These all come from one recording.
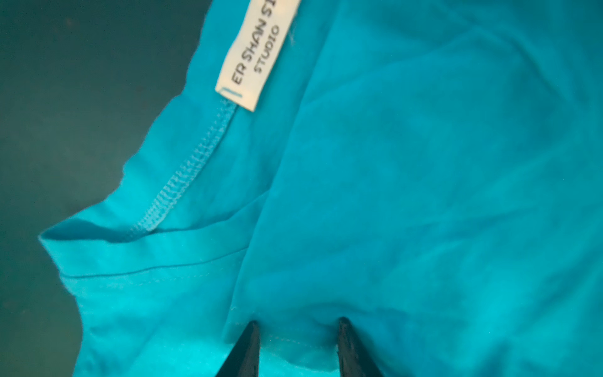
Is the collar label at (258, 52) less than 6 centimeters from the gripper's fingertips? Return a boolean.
false

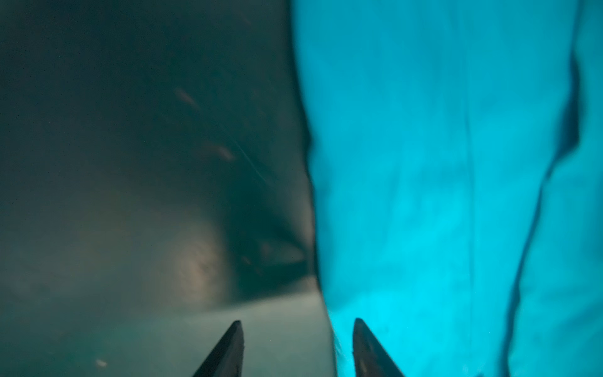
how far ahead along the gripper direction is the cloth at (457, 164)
Around 4.7 centimeters forward.

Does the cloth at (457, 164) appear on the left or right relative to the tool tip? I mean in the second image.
Should be right.

